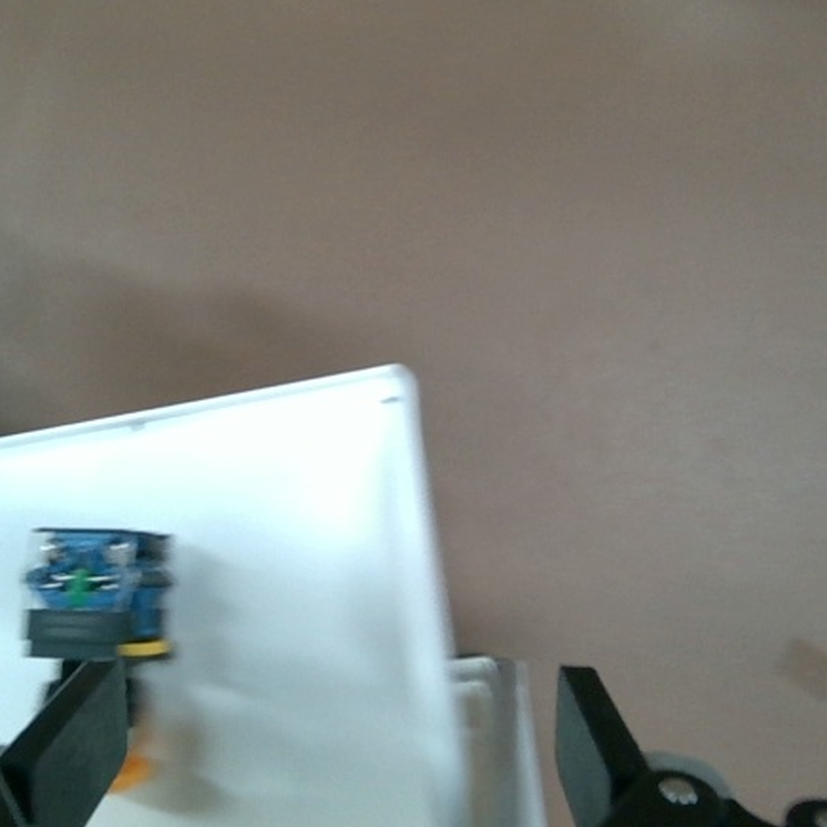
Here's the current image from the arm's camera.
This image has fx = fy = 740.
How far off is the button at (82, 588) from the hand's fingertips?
~11.0 cm
